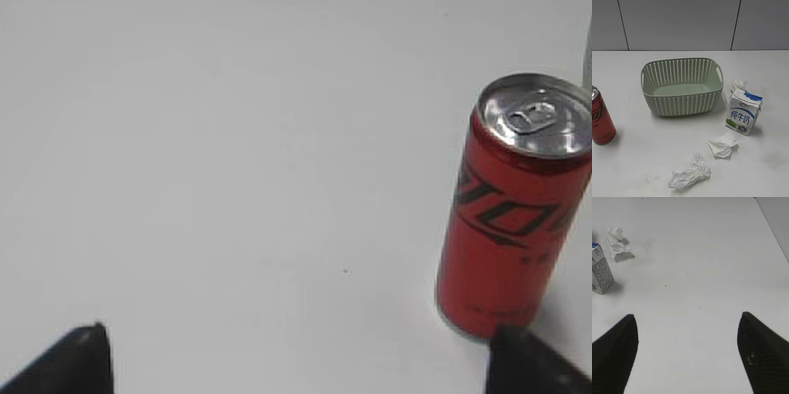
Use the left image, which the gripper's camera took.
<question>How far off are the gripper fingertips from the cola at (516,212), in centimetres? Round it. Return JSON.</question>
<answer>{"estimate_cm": 24}</answer>
